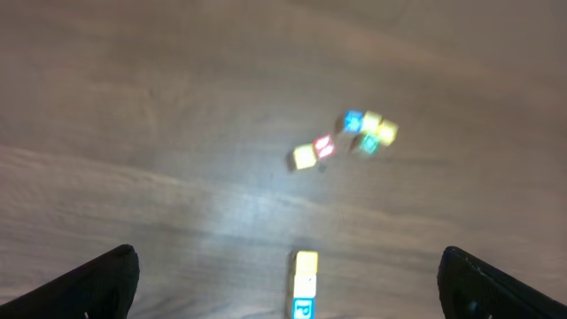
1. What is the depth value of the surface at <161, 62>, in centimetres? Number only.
45
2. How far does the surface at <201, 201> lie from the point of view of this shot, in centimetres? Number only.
42
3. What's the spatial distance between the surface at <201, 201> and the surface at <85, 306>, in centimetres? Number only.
36
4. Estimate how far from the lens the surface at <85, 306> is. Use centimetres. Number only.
7
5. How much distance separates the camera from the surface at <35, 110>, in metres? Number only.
0.39
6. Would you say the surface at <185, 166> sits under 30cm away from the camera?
No
